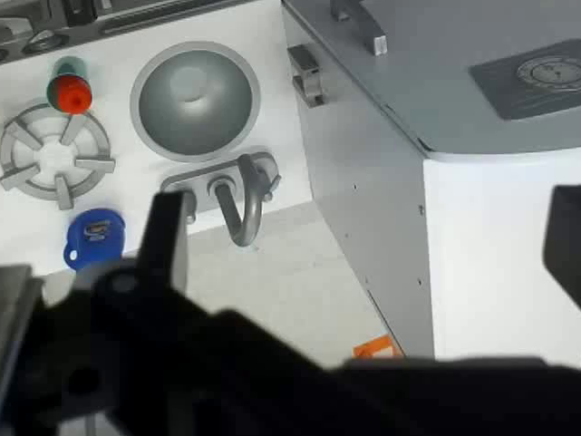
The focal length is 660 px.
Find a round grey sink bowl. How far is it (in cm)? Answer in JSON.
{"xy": [196, 87], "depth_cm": 86.2}
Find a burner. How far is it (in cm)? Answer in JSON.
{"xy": [51, 141], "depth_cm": 79.9}
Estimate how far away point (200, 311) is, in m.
0.100
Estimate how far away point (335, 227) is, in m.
0.824
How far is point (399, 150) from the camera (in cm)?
51.1
